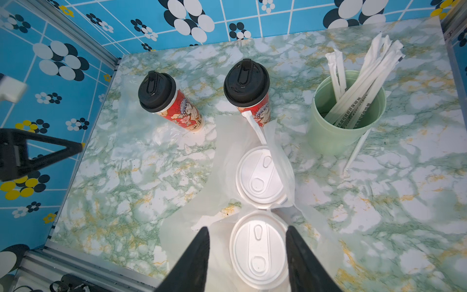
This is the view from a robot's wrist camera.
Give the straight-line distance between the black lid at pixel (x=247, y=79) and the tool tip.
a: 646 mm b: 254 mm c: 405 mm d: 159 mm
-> b
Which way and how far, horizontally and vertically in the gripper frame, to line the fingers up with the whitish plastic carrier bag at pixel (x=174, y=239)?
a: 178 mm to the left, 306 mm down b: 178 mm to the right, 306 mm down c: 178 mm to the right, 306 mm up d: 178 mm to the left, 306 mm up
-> a
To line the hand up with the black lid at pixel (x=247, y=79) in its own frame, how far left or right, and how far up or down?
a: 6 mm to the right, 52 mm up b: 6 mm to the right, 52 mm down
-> a
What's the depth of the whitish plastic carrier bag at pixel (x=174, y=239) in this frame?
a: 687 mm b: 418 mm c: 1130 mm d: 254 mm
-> b
